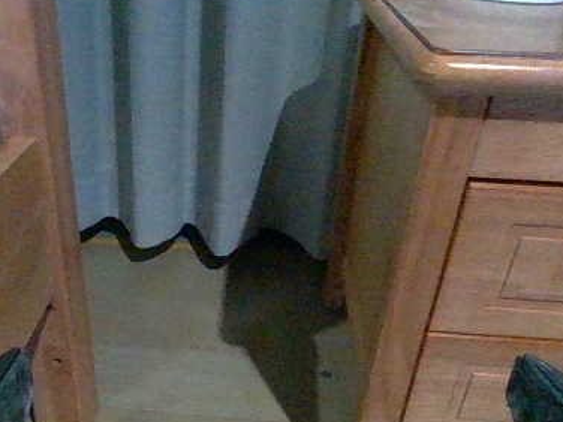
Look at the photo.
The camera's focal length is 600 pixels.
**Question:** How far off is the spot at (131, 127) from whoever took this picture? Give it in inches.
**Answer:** 35.8 inches

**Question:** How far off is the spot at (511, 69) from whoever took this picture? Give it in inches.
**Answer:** 15.8 inches

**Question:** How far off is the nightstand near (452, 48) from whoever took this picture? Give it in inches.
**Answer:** 16.4 inches

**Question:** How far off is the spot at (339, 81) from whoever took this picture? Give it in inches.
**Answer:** 34.8 inches

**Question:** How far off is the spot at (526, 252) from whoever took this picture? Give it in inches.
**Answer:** 19.1 inches

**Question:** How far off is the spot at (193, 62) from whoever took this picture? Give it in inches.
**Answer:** 35.3 inches

